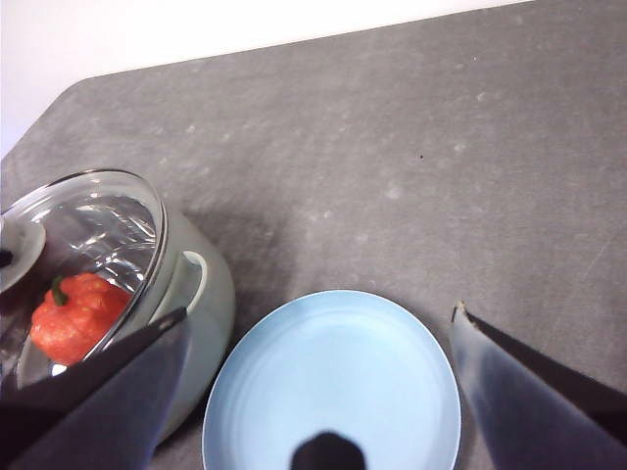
Would moving the gripper 0.3m in its pointing direction leave it still before the pumpkin?
[A] No
[B] Yes
A
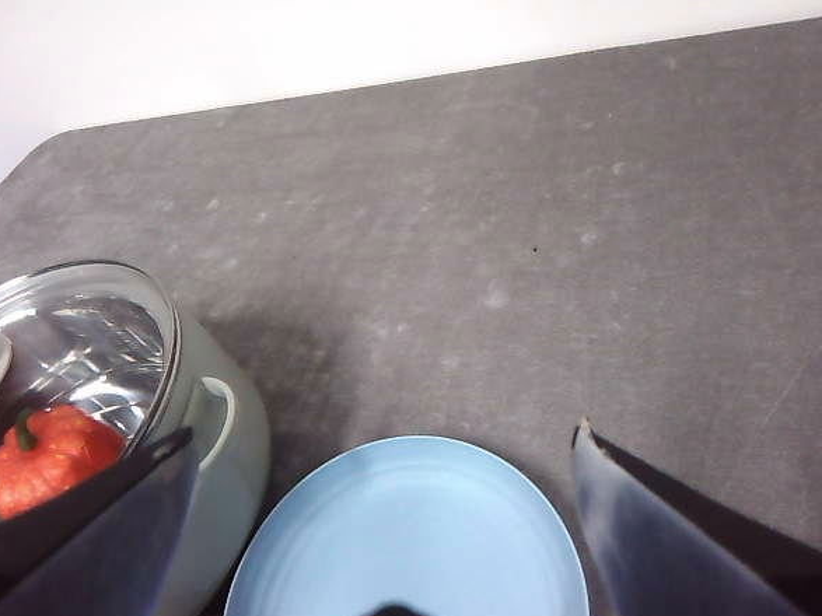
Would moving the gripper 0.3m in its pointing direction leave it still before the plate located at (x=409, y=549)?
[A] No
[B] Yes
A
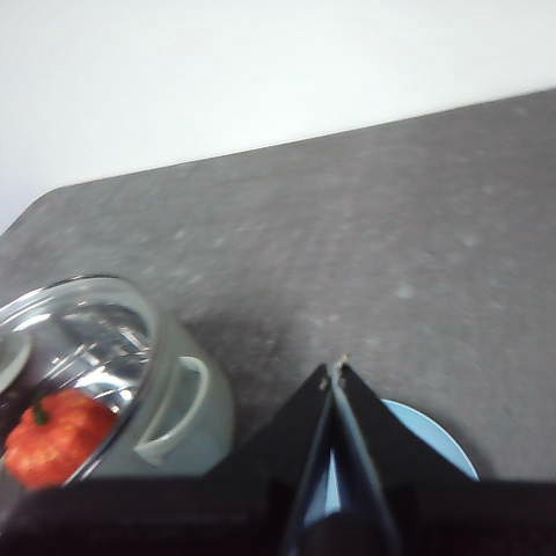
Would moving the gripper 0.38m in its pointing direction leave it still before the pumpkin?
[A] Yes
[B] No
B
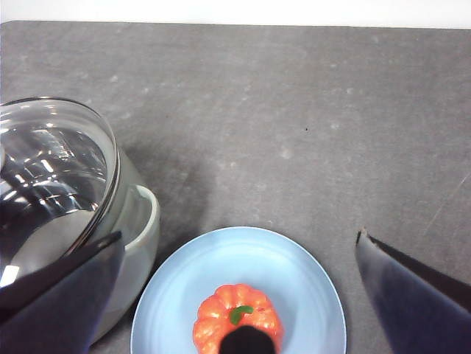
Would moving the gripper 0.077m in its pointing direction leave it still before the plate located at (x=309, y=310)?
[A] Yes
[B] No
A
